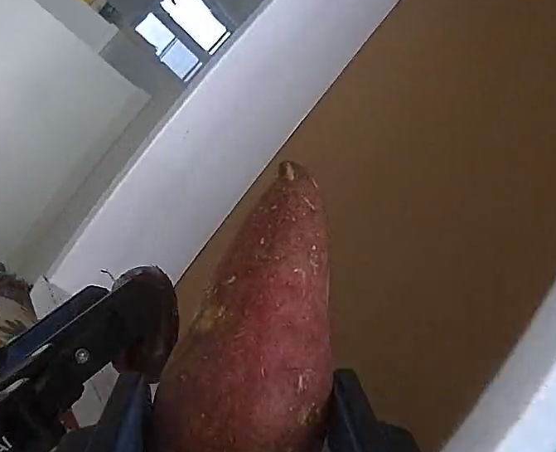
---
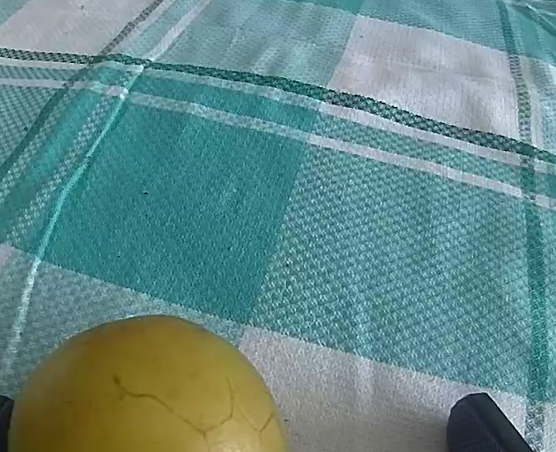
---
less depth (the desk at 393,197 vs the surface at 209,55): The desk at 393,197
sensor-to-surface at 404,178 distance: 16.1 cm
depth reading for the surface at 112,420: 6.3 cm
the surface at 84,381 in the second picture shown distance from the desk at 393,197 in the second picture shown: 11.3 cm
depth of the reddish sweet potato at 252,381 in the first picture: 9.2 cm
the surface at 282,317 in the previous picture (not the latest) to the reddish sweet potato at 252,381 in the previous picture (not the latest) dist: 1.5 cm
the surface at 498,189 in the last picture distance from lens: 16.1 cm
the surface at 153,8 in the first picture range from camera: 281.1 cm
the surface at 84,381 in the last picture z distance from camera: 6.7 cm
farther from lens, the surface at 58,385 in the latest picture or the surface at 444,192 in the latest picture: The surface at 444,192 in the latest picture
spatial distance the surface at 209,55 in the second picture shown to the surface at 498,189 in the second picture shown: 12.4 cm
